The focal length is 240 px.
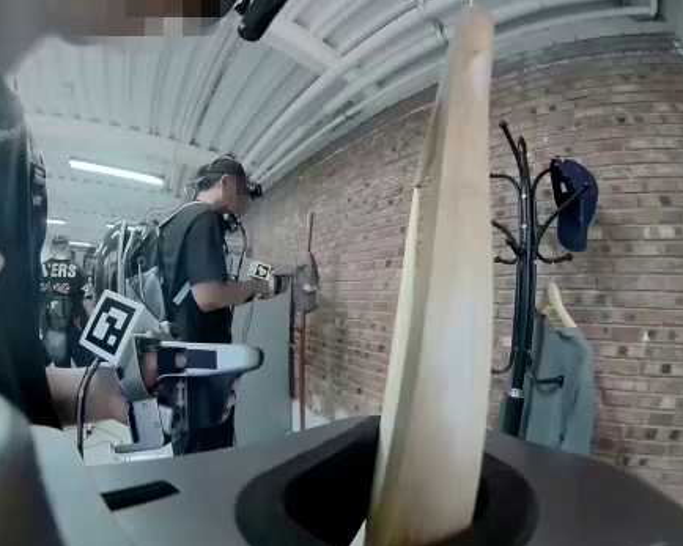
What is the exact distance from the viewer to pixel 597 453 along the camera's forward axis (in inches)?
15.15

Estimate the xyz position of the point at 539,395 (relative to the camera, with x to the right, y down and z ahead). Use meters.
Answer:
(0.516, 0.327, 0.442)

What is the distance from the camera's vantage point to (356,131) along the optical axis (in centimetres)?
169.0

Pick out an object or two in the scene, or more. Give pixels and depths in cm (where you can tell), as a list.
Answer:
- grey garment [564,387]: 32.8 cm
- dark cap [579,205]: 44.2 cm
- brick wall [666,216]
- coat rack [521,293]: 51.7 cm

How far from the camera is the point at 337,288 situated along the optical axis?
1606 mm

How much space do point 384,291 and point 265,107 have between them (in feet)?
6.45

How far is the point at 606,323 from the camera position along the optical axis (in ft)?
1.56

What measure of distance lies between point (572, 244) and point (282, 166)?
2373 millimetres

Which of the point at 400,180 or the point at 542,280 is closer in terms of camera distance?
the point at 542,280

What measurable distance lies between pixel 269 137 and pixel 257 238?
122.6 centimetres

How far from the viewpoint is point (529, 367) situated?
0.47 meters

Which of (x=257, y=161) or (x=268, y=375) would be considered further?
(x=257, y=161)

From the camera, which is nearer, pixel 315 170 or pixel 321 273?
pixel 321 273

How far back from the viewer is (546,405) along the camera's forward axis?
393mm

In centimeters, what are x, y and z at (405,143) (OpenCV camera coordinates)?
(34.6, -77.2, 129.7)

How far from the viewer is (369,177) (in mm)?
1502

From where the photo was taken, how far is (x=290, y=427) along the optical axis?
72.34 inches

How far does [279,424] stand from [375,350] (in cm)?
119.1
